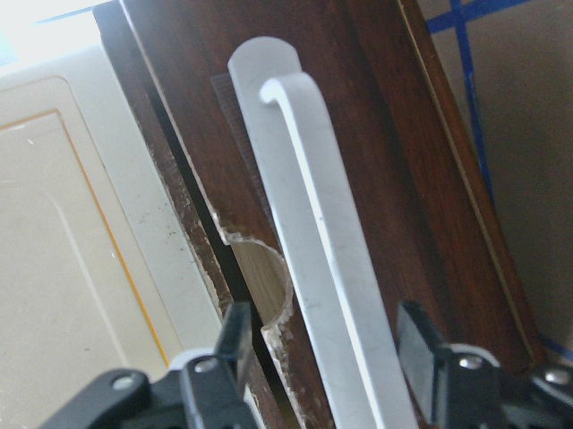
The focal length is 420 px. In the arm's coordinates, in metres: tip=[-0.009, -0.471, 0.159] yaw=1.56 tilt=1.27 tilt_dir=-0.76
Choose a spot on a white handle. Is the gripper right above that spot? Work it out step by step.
White handle: pixel (281, 102)
Going straight down, the gripper lands at: (343, 305)
Error right in the picture ≈ -0.060 m
Error up in the picture ≈ 0.052 m
Picture right, in the arm's axes = (cos(yaw), sin(yaw)) = (cos(1.56), sin(1.56)) = (0.011, 1.000)
Picture up, in the arm's axes = (-sin(yaw), cos(yaw)) = (-1.000, 0.011)
Move = error right * picture right + error up * picture up = -0.060 * (0.011, 1.000) + 0.052 * (-1.000, 0.011) = (-0.053, -0.059) m
New position = tip + move = (-0.009, -0.471) + (-0.053, -0.059) = (-0.062, -0.530) m
Distance to move = sqrt((-0.053)^2 + (-0.059)^2) = 0.079 m
Lined up (within 0.02 m)? 0.079 >= 0.02, so no
